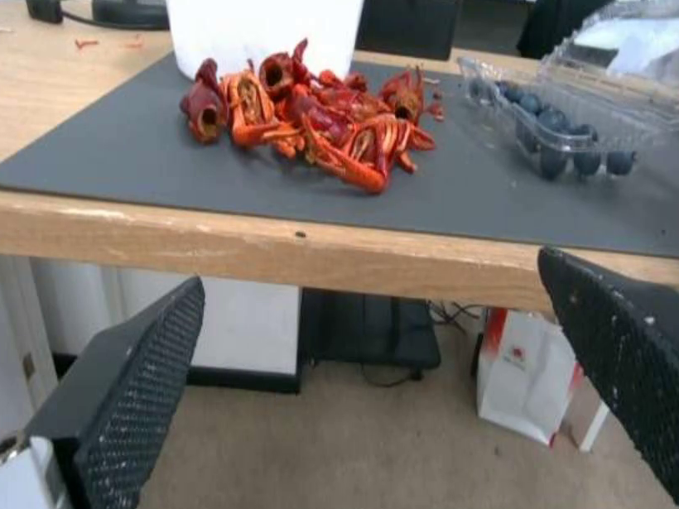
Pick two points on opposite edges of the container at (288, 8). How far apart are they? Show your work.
Physical span ≈ 19.0 cm
Opposite edges: (168, 10), (362, 7)
Span in the image = sqrt((362 - 168)^2 + (10 - 7)^2) = 194 px
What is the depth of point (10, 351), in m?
0.897
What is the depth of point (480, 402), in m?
1.173
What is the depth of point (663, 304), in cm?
8.4
